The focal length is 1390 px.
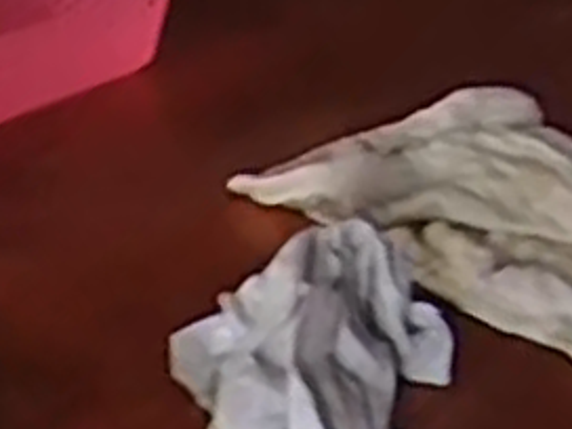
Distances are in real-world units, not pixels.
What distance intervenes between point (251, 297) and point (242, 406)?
0.081 m

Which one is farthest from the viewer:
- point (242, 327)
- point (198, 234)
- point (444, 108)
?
point (444, 108)

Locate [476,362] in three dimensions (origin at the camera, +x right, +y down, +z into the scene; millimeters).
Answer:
(96, 75, 713)

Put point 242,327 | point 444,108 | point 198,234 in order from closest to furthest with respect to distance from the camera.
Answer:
1. point 242,327
2. point 198,234
3. point 444,108

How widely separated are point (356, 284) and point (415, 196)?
133 millimetres

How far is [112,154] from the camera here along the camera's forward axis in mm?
844

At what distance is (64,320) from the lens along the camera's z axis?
74.8 cm

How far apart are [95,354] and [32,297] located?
64 millimetres

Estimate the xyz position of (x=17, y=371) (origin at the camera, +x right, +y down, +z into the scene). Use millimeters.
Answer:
(-140, 82, 721)

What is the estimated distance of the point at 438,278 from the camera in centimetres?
75.5

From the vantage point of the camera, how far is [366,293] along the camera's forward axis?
0.690m

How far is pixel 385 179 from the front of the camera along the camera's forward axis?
816 mm

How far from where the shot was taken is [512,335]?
73.2cm

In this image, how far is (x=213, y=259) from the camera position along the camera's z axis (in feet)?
2.507

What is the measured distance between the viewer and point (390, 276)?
2.259 feet

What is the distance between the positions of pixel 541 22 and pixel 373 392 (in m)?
0.450

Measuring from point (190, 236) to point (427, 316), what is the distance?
161 mm

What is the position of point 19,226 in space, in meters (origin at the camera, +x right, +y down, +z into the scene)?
(-0.154, 0.007, 0.801)

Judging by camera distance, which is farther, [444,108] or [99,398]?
[444,108]

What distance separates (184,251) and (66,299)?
0.231ft

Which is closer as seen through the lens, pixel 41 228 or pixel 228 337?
pixel 228 337

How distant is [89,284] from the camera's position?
2.517ft

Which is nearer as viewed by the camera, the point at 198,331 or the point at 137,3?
the point at 198,331
